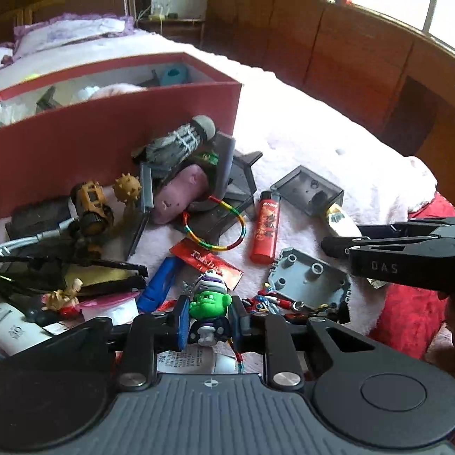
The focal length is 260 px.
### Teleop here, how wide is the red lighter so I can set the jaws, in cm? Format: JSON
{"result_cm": 2}

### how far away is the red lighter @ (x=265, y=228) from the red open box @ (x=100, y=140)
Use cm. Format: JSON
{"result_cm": 16}

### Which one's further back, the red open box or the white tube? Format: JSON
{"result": "red open box"}

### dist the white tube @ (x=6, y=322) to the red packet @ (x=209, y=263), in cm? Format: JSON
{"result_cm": 15}

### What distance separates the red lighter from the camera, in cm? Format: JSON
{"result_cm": 22}

